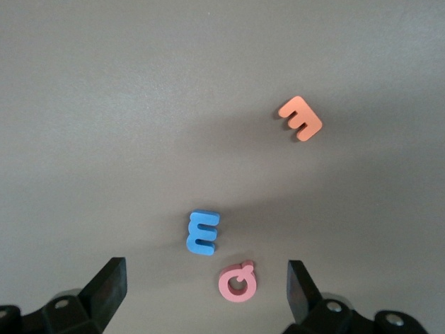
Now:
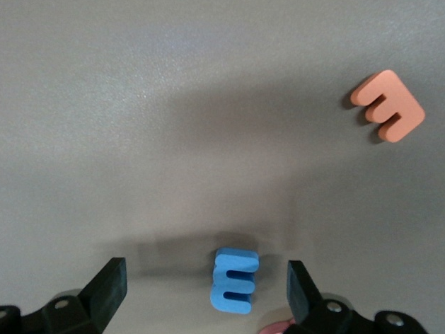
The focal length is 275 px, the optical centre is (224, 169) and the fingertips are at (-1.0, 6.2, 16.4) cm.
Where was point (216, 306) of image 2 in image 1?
[190, 249]
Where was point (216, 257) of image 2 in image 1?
[190, 214]
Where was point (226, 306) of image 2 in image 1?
[197, 249]
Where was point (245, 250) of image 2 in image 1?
[211, 211]
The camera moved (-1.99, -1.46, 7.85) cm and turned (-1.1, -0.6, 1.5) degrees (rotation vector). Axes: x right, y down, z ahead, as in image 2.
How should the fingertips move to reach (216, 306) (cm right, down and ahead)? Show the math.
Same point in image 1: (190, 249)
Lens distortion: small
With the camera's turn undone = (190, 249) rotated by (1.1, 0.6, -1.5) degrees = (195, 244)
Shift in y = 244 − 306 = -62 px
Pixels from centre = 244 − 169 = 75 px
Depth = (focal length × move down − pixels from centre × move ahead) / shift = (275 × (-1.46) − 75 × 7.85) / (-62) = (-401.5 − 588.75) / (-62) = -990.25 / (-62) = 16.0 cm
Right of the camera = (x − centre x) × depth / focal length = (216 − 224) × 16.0 / 275 = -0.5 cm
Down from the camera = (y − centre y) × depth / focal length = (306 − 169) × 16.0 / 275 = 8.0 cm
Offset = (right, down, depth) − fingertips = (-0.5, 8.0, 16.0) − (-1.0, 6.2, 16.4) = (0.5, 1.8, -0.4) cm
If I closed now, would that point be between the fingertips? no
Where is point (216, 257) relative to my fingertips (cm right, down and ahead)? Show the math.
Same point in image 1: (190, 214)
Lens distortion: small
With the camera's turn undone = (190, 214) rotated by (1.1, 0.6, -1.5) degrees = (194, 209)
Shift in y = 209 − 257 = -48 px
Pixels from centre = 209 − 169 = 40 px
Depth = (focal length × move down − pixels from centre × move ahead) / shift = (275 × (-1.46) − 40 × 7.85) / (-48) = (-401.5 − 314) / (-48) = -715.5 / (-48) = 14.9 cm
Right of the camera = (x − centre x) × depth / focal length = (216 − 224) × 14.9 / 275 = -0.4 cm
Down from the camera = (y − centre y) × depth / focal length = (257 − 169) × 14.9 / 275 = 4.8 cm
Offset = (right, down, depth) − fingertips = (-0.4, 4.8, 14.9) − (-1.0, 6.2, 16.4) = (0.6, -1.4, -1.5) cm
If I closed now, would that point be between the fingertips? maybe
